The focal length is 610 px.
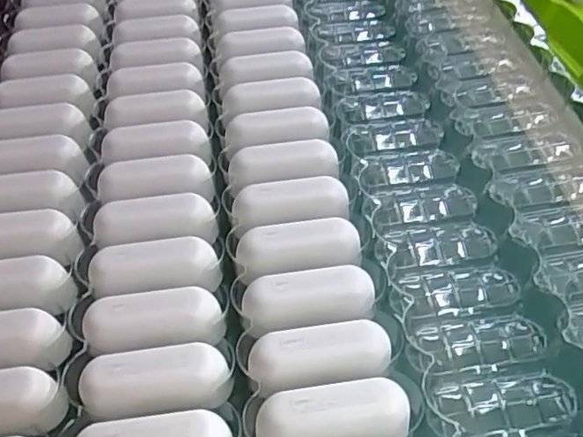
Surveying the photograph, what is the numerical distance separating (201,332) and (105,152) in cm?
14.1

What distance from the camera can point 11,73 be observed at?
0.41 meters

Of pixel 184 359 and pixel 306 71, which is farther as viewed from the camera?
pixel 306 71

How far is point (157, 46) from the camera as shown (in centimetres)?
42.9

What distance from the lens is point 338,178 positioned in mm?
338

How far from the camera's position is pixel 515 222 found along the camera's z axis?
1.106 feet

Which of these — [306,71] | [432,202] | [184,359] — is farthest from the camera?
[306,71]

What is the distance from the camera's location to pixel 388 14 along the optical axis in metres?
0.48

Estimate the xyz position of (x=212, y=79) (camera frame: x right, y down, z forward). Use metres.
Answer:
(-0.052, -0.092, 0.402)

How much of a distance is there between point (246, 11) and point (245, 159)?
160 mm

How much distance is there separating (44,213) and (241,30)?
7.96 inches

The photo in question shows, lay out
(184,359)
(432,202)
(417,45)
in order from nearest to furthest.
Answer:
(184,359) < (432,202) < (417,45)

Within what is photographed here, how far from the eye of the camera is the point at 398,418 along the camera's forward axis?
24.7 centimetres

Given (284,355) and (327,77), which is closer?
(284,355)

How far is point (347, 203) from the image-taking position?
32.6 cm

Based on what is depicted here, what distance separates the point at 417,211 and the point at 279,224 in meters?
0.09

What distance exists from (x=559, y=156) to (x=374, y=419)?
0.22 meters

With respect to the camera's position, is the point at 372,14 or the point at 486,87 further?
the point at 372,14

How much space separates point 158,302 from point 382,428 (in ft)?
0.38

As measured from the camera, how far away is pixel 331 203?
1.062ft

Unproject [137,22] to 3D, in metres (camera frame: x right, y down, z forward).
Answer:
(-0.114, -0.145, 0.450)

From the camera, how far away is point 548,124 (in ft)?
1.28

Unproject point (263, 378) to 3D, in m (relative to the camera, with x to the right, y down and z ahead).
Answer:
(-0.012, 0.069, 0.262)
